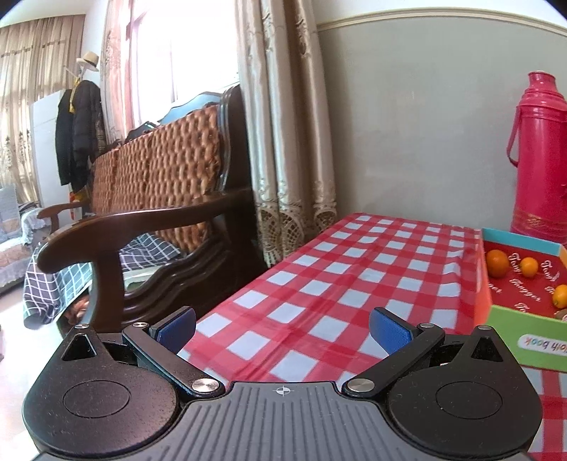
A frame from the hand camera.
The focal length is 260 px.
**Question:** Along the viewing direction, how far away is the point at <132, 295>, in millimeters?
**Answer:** 533 millimeters.

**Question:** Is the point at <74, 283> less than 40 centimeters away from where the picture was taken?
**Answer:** Nope.

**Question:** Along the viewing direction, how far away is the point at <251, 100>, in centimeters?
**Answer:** 59.5 centimeters.

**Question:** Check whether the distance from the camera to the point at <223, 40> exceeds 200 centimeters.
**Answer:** Nope.

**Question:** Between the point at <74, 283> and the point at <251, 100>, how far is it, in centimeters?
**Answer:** 69.7 centimeters.

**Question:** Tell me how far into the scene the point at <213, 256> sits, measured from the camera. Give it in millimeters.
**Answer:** 722 millimeters.

